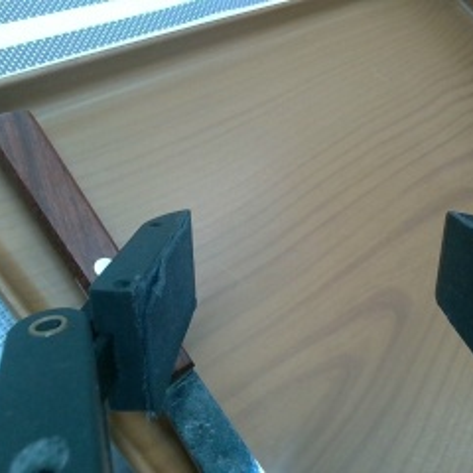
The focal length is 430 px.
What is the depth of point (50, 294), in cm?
12.4
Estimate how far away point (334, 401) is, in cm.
14.2
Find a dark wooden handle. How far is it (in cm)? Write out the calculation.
Position in the image: (16, 140)
Endpoints: (31, 208), (74, 180)
Size in the image = √((74 - 31)² + (208 - 180)²) = 51 px
Real size ≈ 1.5 cm
Depth = focal length · real size / size in the image = 430 · 1.5 / 51 = 12.6 cm
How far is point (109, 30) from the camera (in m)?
0.184
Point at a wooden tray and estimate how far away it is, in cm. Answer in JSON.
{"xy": [318, 121], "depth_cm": 20.4}
